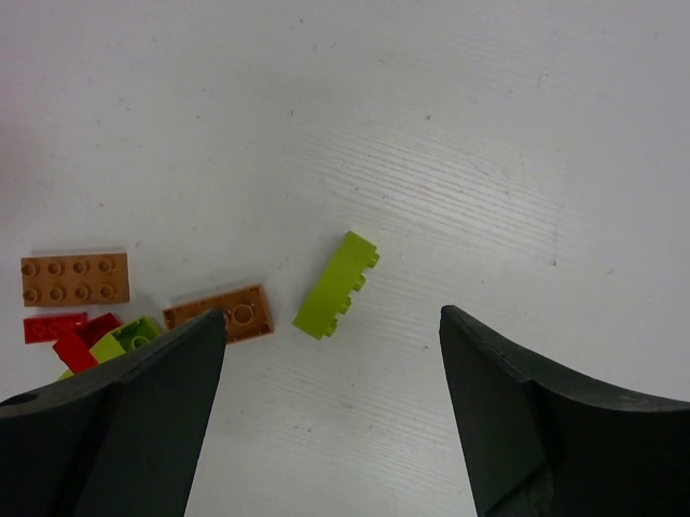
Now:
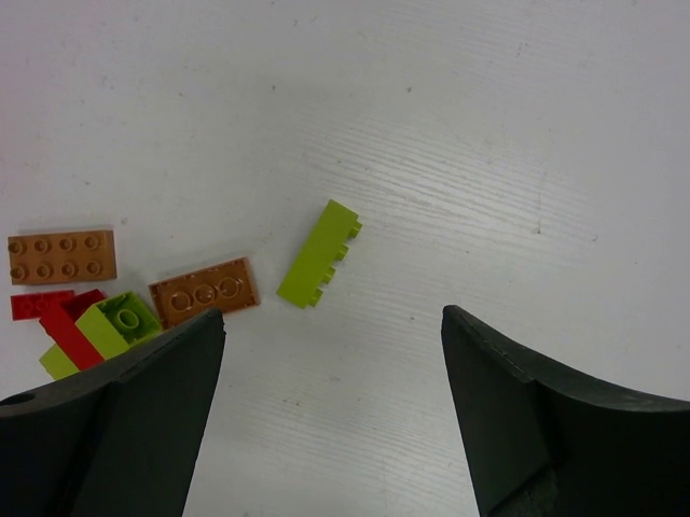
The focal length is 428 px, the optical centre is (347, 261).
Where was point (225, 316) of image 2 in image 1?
[239, 342]
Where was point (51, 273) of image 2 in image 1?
[64, 295]
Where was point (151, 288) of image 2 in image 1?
[165, 313]
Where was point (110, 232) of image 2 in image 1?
[124, 255]
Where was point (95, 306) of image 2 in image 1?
[110, 334]
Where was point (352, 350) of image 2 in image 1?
[364, 378]
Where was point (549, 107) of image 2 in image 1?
[568, 138]
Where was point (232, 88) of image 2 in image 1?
[249, 113]
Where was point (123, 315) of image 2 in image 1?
[137, 341]
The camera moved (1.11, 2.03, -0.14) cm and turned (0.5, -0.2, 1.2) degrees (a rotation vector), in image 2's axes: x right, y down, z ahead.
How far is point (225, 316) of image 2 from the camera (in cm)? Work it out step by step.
Same point in image 1: (239, 342)
Lens distortion: small
Corrected for the turn = (239, 342) rotated by (-0.5, 0.2, -1.2) degrees = (242, 348)
Disparity in y = 348 - 316 = 32 px
Pixels from centre = 348 - 261 = 87 px
Depth = (focal length · move down - pixels from centre · move ahead) / disparity = (428 · 2.03 - 87 · (-0.14)) / 32 = (868.84 - (-12.18)) / 32 = 881.02 / 32 = 27.5 cm
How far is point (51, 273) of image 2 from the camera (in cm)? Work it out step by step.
Same point in image 1: (64, 295)
Lens distortion: small
Corrected for the turn = (64, 295) rotated by (-0.5, 0.2, -1.2) degrees = (67, 305)
Disparity in y = 305 - 273 = 32 px
Pixels from centre = 305 - 261 = 44 px
Depth = (focal length · move down - pixels from centre · move ahead) / disparity = (428 · 2.03 - 44 · (-0.14)) / 32 = (868.84 - (-6.16)) / 32 = 875 / 32 = 27.3 cm
